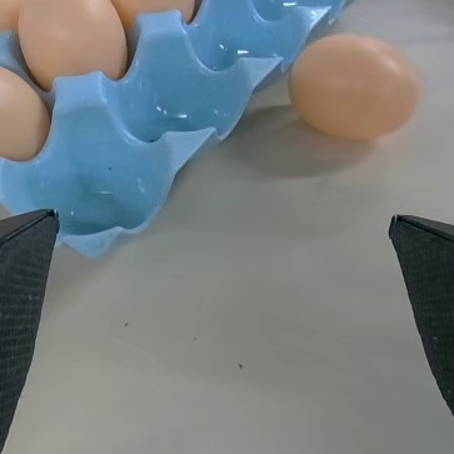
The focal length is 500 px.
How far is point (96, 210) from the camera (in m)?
0.175
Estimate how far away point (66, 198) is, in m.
0.172
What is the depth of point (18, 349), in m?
0.078
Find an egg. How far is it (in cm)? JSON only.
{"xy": [354, 86], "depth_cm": 17.9}
